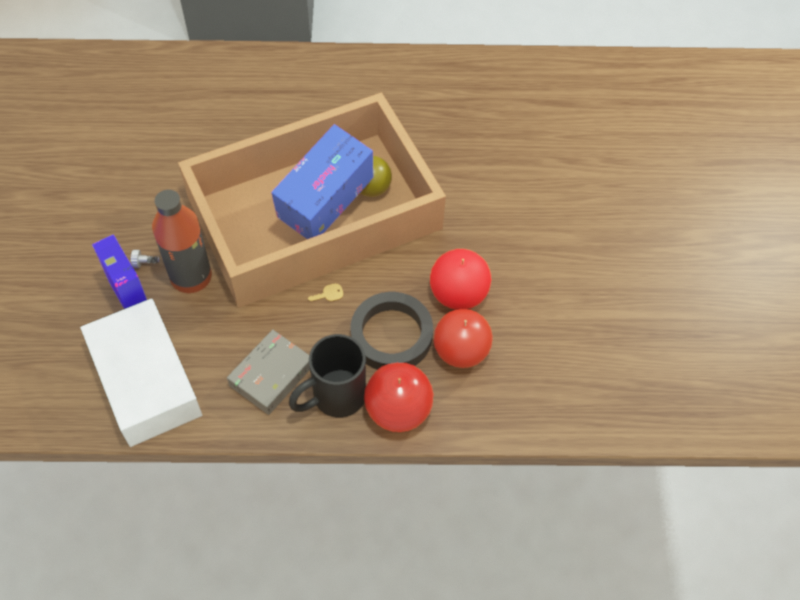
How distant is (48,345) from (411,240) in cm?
49.3

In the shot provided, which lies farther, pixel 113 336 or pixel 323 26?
pixel 323 26

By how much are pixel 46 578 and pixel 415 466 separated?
78.2 cm

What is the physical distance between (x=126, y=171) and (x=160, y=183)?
2.16 inches

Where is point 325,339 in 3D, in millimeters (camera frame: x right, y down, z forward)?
(-88, 47, 1154)

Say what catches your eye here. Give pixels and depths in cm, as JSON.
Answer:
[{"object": "bolt", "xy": [142, 259], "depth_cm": 129.9}]

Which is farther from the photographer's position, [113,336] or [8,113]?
[8,113]

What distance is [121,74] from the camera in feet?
4.88

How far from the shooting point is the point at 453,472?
2.09 m

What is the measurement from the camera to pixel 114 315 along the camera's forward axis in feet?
3.98

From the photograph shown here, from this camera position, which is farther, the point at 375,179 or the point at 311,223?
the point at 375,179

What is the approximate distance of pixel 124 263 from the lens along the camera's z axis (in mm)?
1207

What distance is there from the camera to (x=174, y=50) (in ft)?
4.97

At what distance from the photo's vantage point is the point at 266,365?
1211 mm

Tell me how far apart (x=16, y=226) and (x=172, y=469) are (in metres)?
0.88

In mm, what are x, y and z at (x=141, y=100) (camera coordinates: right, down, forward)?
(-386, -298, 1462)

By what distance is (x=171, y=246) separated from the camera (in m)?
1.20

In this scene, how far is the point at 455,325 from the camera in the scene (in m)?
1.20
